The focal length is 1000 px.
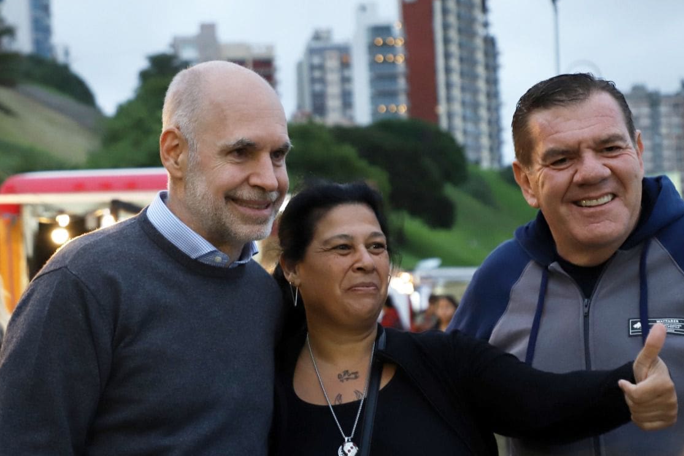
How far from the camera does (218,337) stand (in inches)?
106

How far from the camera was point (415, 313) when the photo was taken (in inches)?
1072

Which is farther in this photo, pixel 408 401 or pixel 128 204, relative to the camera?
pixel 128 204

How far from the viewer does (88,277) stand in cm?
253

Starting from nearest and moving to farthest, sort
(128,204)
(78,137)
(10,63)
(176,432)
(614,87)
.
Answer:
(176,432), (614,87), (128,204), (10,63), (78,137)

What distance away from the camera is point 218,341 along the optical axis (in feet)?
8.81

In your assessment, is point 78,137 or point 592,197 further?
point 78,137

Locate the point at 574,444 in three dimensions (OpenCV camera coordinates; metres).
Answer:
(0.66, 0.61, 2.85)

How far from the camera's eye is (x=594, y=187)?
2932 millimetres

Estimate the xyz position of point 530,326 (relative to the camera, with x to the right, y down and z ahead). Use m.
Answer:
(0.57, 0.30, 3.05)

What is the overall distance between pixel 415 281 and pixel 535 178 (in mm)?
36681

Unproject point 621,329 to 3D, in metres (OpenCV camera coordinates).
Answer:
(0.79, 0.29, 2.88)

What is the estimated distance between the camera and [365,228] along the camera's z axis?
3.05 meters

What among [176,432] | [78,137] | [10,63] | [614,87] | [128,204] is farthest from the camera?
[78,137]

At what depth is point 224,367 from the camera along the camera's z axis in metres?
2.67

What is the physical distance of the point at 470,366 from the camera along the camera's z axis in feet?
9.40

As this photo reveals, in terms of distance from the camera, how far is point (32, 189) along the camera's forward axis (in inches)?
514

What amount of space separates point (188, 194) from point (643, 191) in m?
1.37

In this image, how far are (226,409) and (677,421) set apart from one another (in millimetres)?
1227

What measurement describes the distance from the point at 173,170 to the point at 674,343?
149 centimetres

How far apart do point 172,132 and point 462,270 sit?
43017mm

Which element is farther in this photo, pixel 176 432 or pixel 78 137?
pixel 78 137

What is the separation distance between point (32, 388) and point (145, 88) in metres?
56.5
